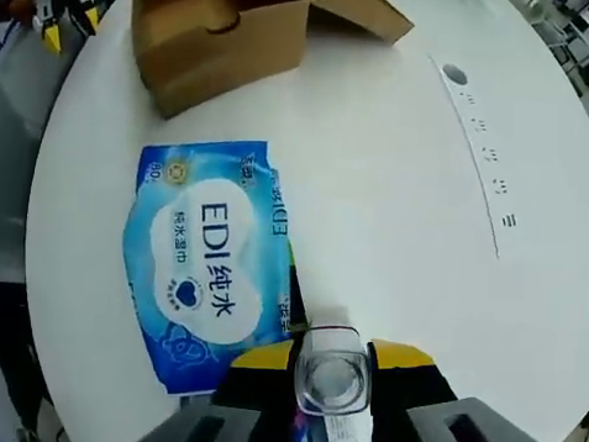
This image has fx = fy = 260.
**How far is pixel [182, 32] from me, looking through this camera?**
146 mm

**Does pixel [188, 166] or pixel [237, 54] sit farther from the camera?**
Pixel [237, 54]

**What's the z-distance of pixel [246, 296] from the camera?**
163 mm

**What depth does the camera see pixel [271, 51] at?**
209 mm

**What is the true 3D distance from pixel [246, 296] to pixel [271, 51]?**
215 mm

